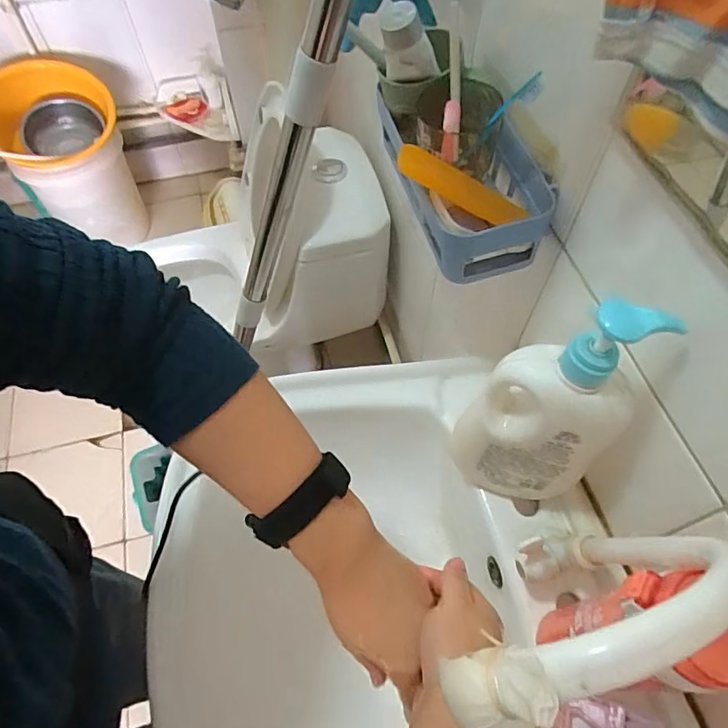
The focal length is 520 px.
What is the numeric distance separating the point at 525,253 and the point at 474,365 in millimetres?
157

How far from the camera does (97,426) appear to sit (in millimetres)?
1399

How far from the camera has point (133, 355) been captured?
0.282 m

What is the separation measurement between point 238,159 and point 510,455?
151.4cm

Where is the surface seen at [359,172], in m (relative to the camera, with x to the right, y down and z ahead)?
(-0.009, -0.382, 1.032)

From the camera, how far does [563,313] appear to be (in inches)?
20.03

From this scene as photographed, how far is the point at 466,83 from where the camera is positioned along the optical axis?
1.603ft

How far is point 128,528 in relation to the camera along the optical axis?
51.50 inches

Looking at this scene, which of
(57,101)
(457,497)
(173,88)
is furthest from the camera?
(173,88)

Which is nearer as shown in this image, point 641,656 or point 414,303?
point 641,656

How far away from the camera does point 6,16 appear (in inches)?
55.21

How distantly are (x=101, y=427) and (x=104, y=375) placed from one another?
126.0 cm

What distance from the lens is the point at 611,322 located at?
13.14 inches

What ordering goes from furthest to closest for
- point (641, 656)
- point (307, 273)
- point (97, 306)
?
point (307, 273) → point (97, 306) → point (641, 656)

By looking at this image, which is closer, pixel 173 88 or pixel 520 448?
pixel 520 448

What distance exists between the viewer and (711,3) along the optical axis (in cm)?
24.5

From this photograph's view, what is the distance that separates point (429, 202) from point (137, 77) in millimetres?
1631

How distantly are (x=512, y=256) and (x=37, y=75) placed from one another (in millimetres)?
1656

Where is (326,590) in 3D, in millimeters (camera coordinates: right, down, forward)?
(-24, 147, 335)

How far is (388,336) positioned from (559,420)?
2.912 ft

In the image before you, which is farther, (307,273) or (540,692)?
(307,273)

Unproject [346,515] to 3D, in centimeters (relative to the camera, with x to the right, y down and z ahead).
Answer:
(-1.2, 9.8, 33.5)

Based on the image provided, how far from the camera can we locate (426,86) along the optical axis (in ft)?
1.579
